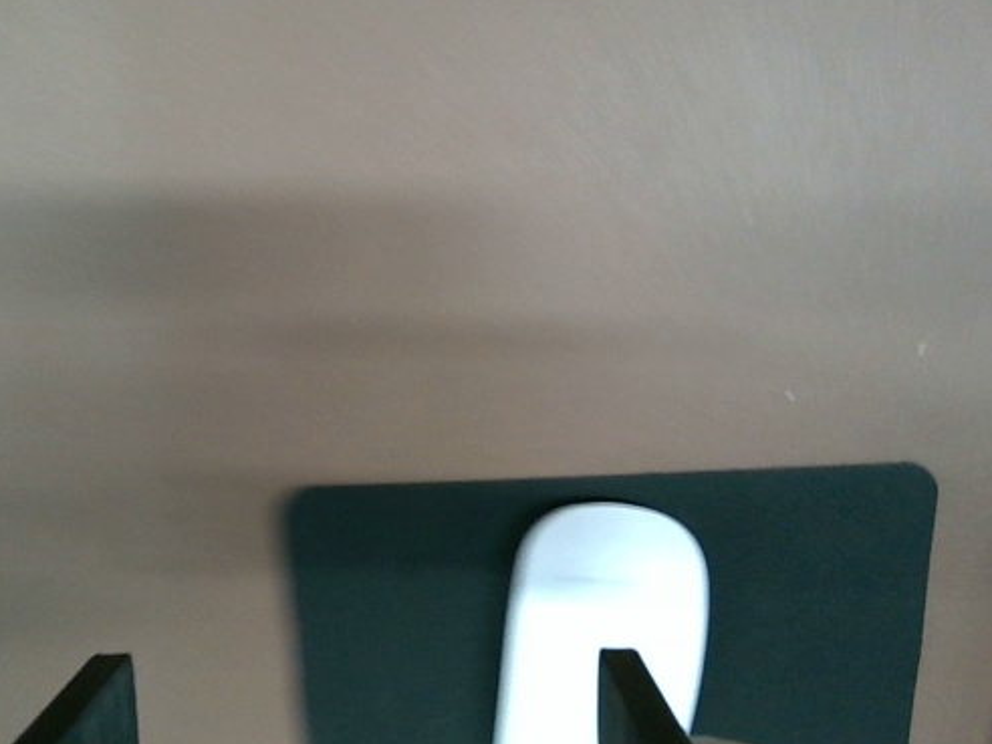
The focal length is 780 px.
- the mouse at (607,573) lateral position vs fingertips: Right by 0.068 metres
